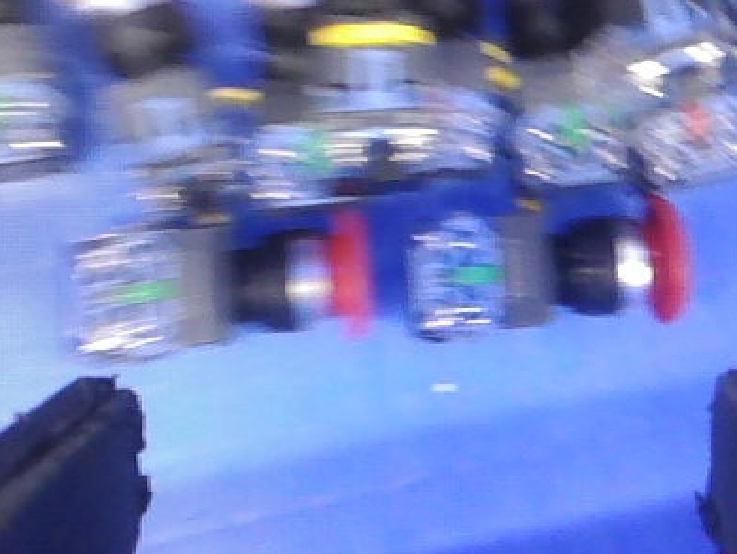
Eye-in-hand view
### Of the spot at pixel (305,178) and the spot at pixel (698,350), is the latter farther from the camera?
Yes.

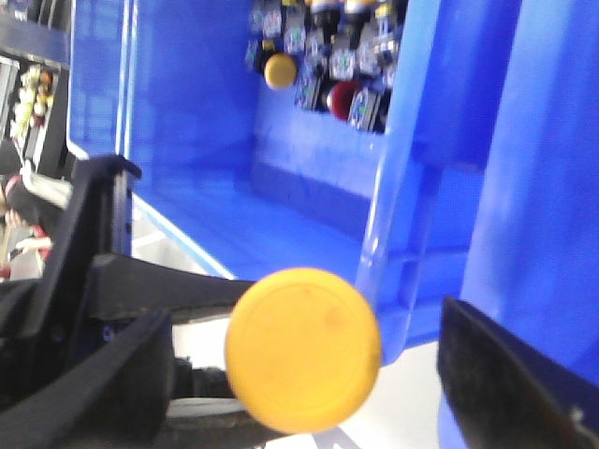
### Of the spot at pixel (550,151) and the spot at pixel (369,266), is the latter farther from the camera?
Yes.

